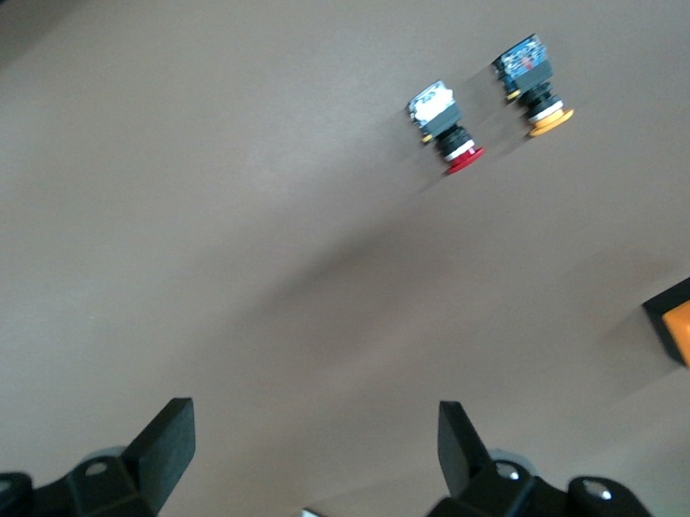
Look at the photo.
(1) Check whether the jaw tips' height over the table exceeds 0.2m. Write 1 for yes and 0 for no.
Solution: 1
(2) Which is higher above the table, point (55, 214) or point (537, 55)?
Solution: point (537, 55)
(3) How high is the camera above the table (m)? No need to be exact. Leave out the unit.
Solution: 0.42
